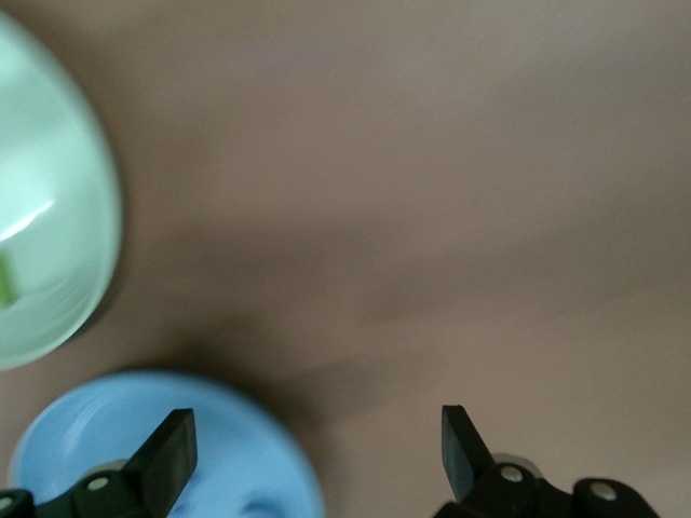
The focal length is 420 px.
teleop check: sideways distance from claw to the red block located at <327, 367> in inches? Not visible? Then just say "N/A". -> N/A
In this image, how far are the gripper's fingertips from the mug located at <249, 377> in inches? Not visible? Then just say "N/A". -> N/A
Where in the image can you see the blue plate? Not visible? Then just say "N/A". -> <65, 454>
